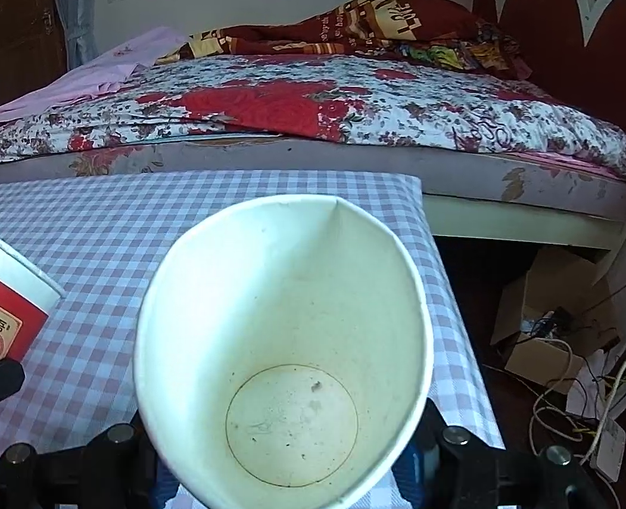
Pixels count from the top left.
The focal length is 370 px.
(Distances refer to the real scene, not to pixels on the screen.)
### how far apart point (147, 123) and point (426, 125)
506 mm

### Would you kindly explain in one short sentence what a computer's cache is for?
A cache keeps frequently used data close at hand so the computer can get to it faster.

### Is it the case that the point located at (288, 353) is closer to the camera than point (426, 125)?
yes

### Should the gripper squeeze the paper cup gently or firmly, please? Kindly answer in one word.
Gently

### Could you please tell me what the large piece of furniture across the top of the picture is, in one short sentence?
It is a bed with a floral sheet on it.

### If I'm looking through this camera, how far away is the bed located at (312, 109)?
615 mm

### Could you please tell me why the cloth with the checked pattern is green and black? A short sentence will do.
The checked cloth is actually blue-grey and white, not green and black.

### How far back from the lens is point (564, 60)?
875 mm

